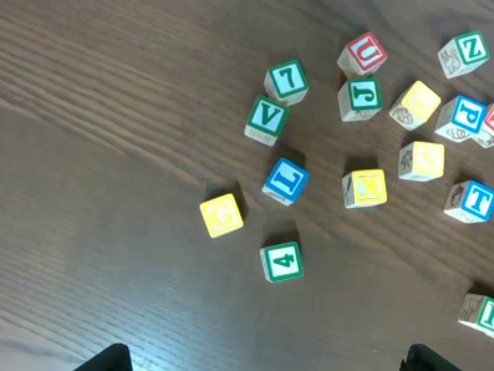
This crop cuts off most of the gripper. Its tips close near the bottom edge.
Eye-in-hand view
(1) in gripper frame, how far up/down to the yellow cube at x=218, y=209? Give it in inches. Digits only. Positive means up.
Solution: -2.7
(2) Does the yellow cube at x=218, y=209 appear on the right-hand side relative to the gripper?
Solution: no
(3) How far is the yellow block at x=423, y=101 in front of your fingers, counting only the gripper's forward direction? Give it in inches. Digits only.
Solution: 12.5
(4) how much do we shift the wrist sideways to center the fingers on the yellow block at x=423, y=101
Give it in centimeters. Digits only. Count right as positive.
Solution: 14.9
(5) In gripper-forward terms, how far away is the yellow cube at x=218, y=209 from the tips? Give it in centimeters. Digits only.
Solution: 24.5
